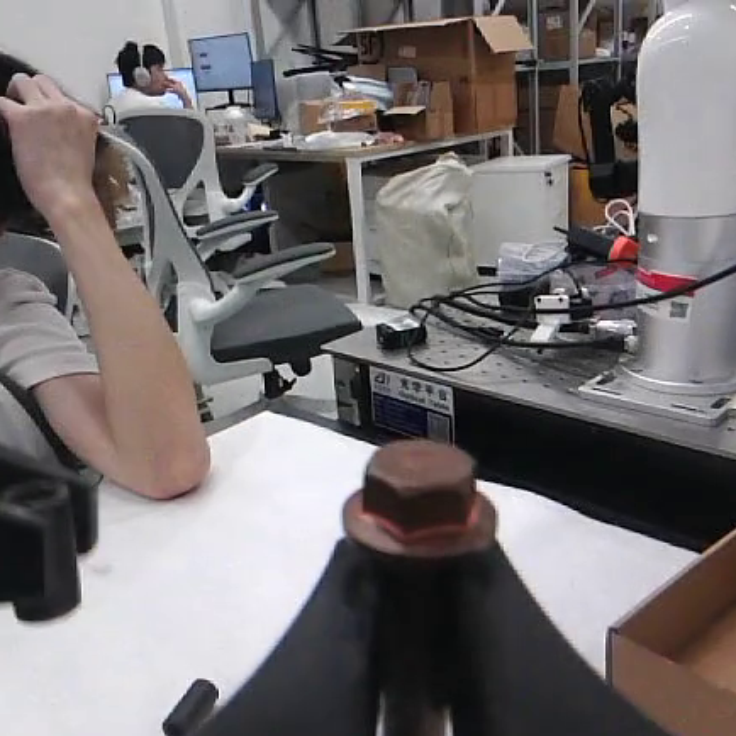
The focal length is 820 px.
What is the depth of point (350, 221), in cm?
377.7
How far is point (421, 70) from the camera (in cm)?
380.4
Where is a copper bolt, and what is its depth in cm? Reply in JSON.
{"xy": [421, 507], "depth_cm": 9.3}
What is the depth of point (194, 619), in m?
0.564
